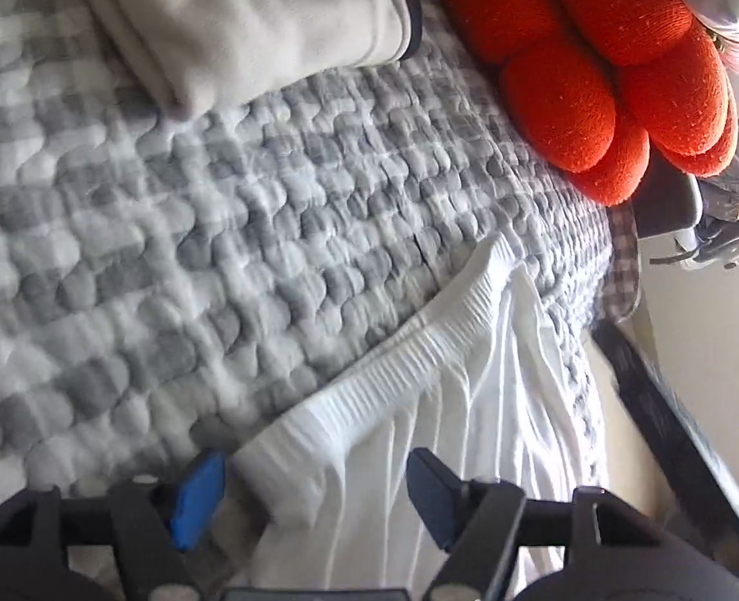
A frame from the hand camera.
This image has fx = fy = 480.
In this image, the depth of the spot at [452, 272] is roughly 29 centimeters.
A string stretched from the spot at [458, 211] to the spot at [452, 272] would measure 5 centimeters.
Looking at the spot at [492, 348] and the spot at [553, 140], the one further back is the spot at [553, 140].
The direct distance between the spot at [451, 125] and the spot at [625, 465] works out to 186 centimeters.
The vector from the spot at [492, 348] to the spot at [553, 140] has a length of 24 centimeters.
